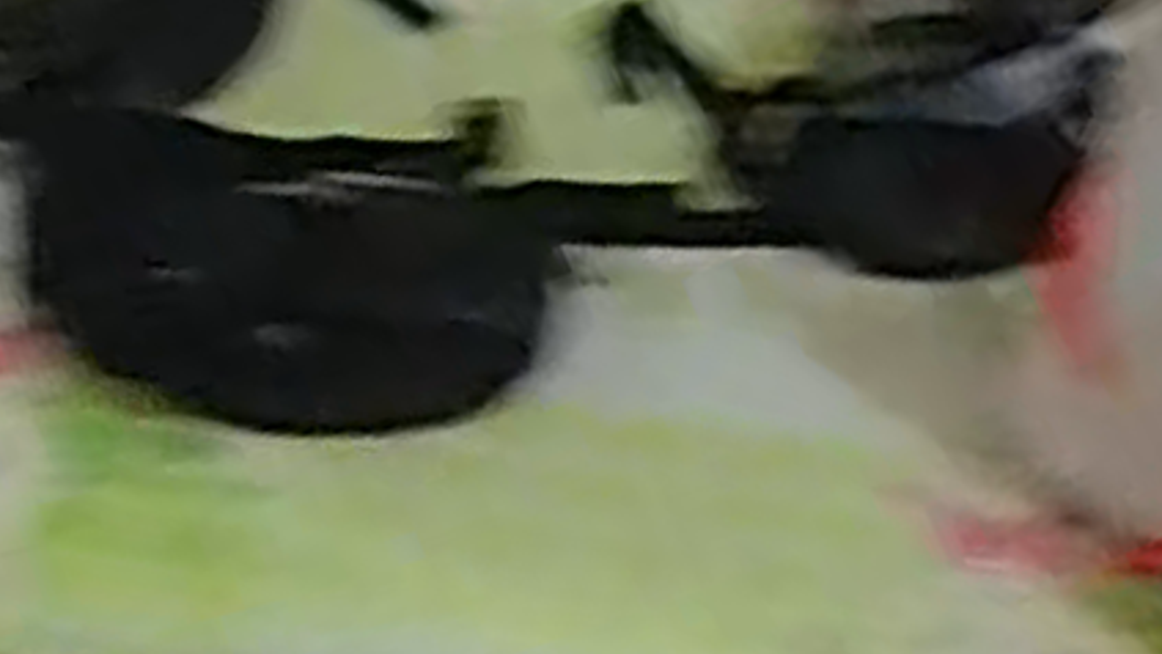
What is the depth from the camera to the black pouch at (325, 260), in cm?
133.7
